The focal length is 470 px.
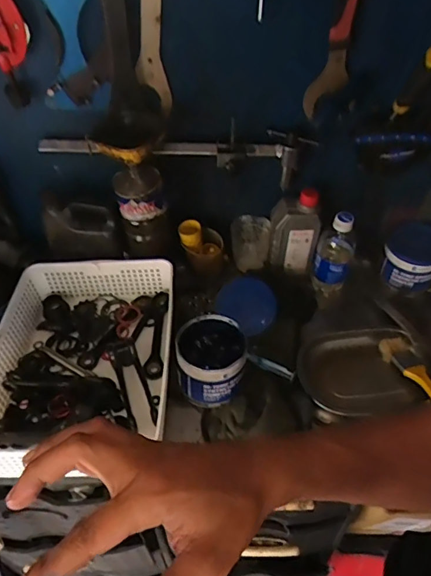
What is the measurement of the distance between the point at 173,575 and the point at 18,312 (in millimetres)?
559

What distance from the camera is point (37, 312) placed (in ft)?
2.59

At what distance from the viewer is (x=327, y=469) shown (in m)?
0.34

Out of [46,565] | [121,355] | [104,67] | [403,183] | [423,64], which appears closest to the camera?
[46,565]

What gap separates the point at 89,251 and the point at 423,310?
0.58m

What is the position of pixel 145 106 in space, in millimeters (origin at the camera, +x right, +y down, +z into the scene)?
(-101, -260, 671)

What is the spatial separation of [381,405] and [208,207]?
0.44m

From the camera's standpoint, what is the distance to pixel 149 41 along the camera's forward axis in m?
0.62

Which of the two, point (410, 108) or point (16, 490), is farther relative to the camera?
point (410, 108)

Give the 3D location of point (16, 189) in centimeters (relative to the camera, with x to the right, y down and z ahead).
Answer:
(-33.0, -16.3, 77.6)

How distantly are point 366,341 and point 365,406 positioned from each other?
10.9cm

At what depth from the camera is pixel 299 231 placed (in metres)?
0.79

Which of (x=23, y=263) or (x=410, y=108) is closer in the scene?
(x=410, y=108)

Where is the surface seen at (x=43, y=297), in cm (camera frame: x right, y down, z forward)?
(-29.2, 1.7, 80.0)

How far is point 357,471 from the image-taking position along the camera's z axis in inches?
13.80

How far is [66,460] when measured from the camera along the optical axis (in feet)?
0.96

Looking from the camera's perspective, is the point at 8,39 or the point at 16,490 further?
the point at 8,39

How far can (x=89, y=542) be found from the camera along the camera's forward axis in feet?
0.90

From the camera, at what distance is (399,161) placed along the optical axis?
0.73 metres

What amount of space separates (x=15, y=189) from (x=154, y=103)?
0.28 meters

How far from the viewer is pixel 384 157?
720 millimetres

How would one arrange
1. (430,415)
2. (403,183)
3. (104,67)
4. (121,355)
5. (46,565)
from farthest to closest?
(403,183), (121,355), (104,67), (430,415), (46,565)

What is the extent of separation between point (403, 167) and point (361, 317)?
0.837 ft
